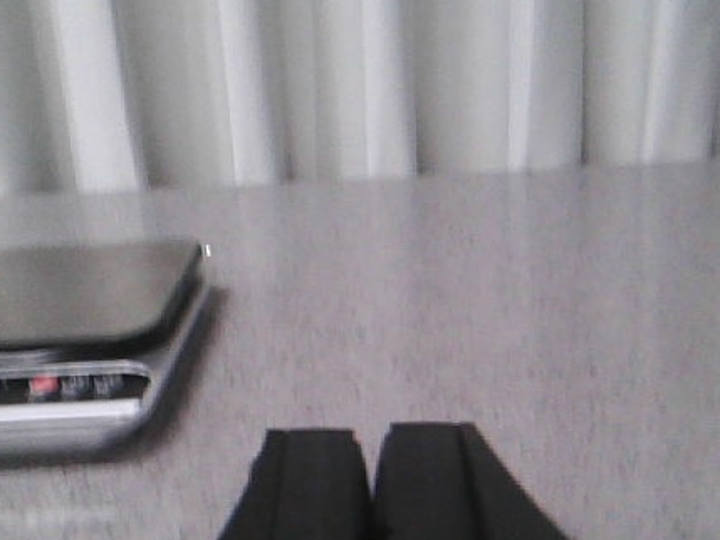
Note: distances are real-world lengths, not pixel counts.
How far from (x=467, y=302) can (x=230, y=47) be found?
0.399 meters

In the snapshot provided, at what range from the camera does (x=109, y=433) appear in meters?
0.339

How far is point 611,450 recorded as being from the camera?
0.336 metres

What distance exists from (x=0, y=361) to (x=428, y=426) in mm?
328

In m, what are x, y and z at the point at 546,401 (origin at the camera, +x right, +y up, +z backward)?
(0.084, -0.059, -0.375)

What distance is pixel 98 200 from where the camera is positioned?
77.9 centimetres

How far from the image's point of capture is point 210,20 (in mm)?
767

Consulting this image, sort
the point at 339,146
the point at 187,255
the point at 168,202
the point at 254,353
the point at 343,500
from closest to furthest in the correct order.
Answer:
the point at 343,500
the point at 254,353
the point at 187,255
the point at 168,202
the point at 339,146

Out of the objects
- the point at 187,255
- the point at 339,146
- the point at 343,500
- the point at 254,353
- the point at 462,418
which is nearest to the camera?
the point at 343,500

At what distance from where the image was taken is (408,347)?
17.16 inches

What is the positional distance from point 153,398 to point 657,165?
582mm

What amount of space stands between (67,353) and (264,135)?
17.43 inches

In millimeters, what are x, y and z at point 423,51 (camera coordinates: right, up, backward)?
(60, 205, -773)

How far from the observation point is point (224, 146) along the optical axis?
2.667 feet

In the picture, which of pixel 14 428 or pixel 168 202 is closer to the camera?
pixel 14 428

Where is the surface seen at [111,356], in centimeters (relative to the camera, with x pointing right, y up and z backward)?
(-11.6, -4.0, -38.7)

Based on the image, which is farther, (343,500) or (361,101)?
(361,101)

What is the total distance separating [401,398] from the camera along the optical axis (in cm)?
38.4

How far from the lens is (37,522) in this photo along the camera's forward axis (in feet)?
1.024

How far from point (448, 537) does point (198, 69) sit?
0.754 metres

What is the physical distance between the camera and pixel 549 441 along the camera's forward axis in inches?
13.54

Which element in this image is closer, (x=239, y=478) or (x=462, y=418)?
(x=239, y=478)

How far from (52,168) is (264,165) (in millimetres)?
218
